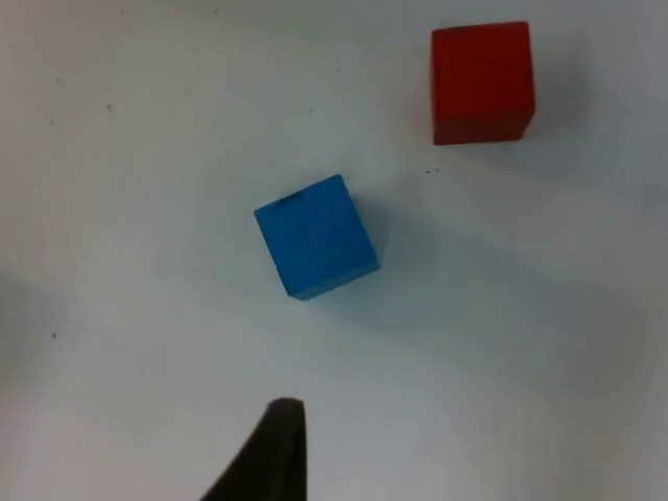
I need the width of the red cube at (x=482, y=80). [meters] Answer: I'd say 0.05 m.
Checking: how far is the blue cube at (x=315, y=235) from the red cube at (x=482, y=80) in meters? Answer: Straight line: 0.12 m.
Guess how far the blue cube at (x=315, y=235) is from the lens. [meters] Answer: Depth: 0.33 m.
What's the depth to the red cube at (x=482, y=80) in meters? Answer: Its depth is about 0.33 m.
